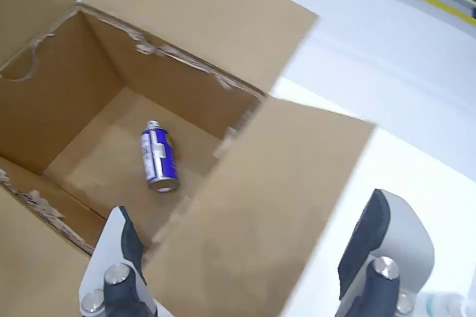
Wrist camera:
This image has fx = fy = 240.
Prompt: I'd like to know the width of the can. I need it in inches. Roughly is fine. Format: JSON
Response: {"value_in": 2}

Prompt: distance from camera to the can (inches)? Roughly is fine. Format: JSON
Response: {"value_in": 14}

Prompt: Along its longest axis, how long is the can (inches)? Roughly is fine. Format: JSON
Response: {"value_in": 5}

Prompt: What's the camera's distance to the bottle (inches)? Roughly is fine. Format: JSON
Response: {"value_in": 11}

Prompt: What's the distance from my viewpoint to the box (inches)? Roughly is fine. Format: JSON
Response: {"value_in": 12}

